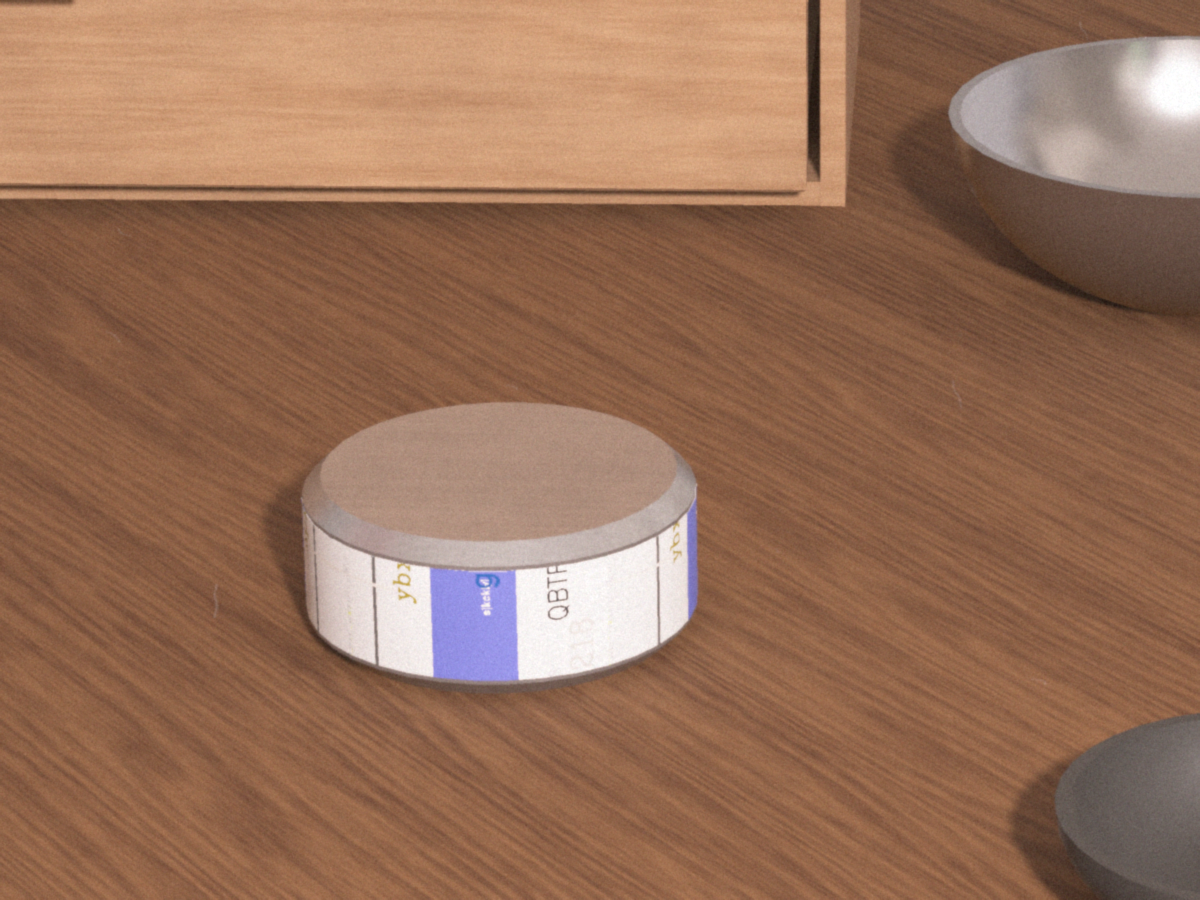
[INFO] d(the surface at (x=1044, y=221), the can near (x=500, y=547)): 0.24 m.
[INFO] farther from viewpoint the can near (x=500, y=547) vs the surface at (x=250, y=294): The surface at (x=250, y=294).
[INFO] Euclidean the surface at (x=424, y=313)–the surface at (x=712, y=103): 0.10 m.
[INFO] distance camera to the surface at (x=487, y=173): 1.28 m.
[INFO] viewer distance to the surface at (x=712, y=103): 1.27 m.
